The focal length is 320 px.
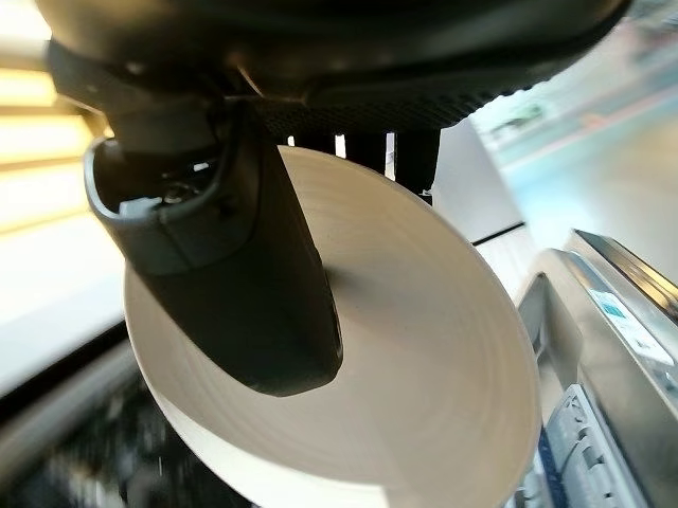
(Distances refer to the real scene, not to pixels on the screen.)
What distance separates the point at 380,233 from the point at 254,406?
12.3 centimetres

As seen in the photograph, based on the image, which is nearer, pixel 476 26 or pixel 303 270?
pixel 476 26

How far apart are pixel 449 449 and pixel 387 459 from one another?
0.033 metres

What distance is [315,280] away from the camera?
7.3 cm

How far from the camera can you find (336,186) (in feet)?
0.345

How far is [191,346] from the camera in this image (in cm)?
16.4

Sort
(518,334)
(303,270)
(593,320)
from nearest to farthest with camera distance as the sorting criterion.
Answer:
(303,270), (518,334), (593,320)

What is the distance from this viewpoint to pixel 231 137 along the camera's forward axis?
0.159 feet

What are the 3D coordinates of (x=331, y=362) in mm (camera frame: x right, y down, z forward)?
(-2, 26, 87)

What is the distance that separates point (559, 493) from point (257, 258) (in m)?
0.295

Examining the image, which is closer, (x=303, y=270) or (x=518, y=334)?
(x=303, y=270)

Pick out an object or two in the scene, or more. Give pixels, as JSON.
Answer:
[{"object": "plate", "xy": [424, 381]}]

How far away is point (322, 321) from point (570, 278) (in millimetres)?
395

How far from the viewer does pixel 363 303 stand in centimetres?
13.0

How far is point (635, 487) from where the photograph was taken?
0.602ft

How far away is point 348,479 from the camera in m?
0.160

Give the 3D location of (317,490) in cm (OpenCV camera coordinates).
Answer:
(-1.0, 11.3, 16.3)

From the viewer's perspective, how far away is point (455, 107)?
0.197 ft
